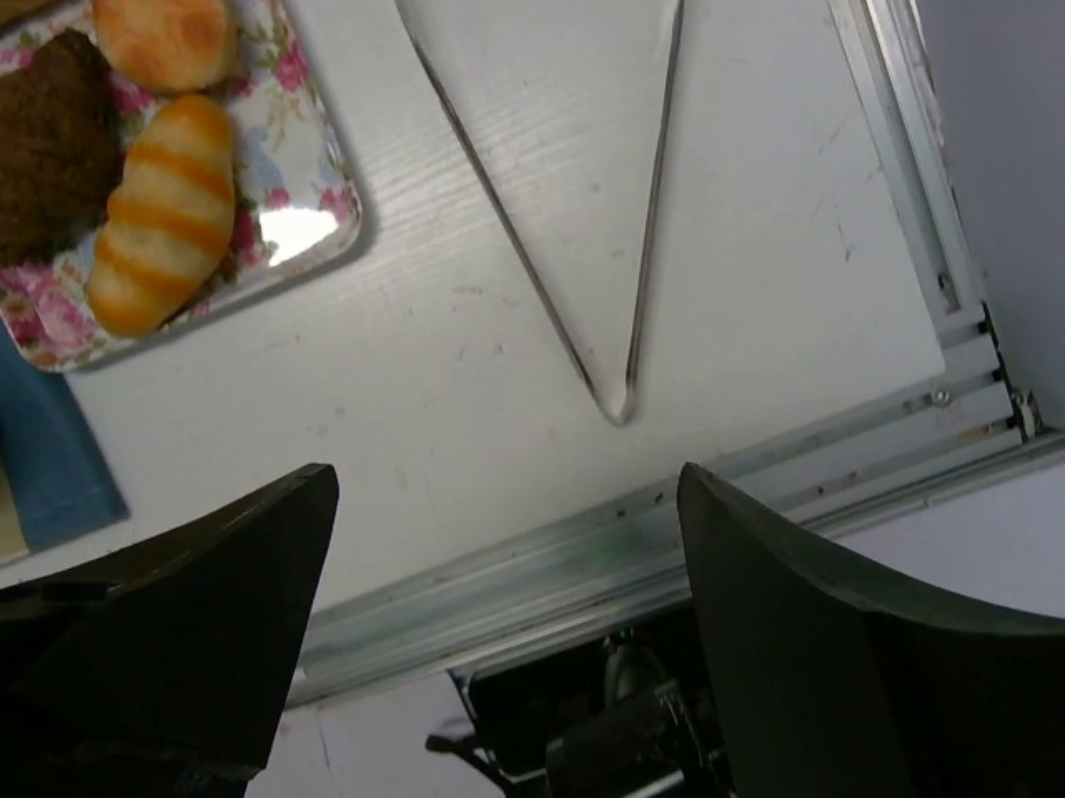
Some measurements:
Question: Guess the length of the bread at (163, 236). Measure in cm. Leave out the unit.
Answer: 12.8

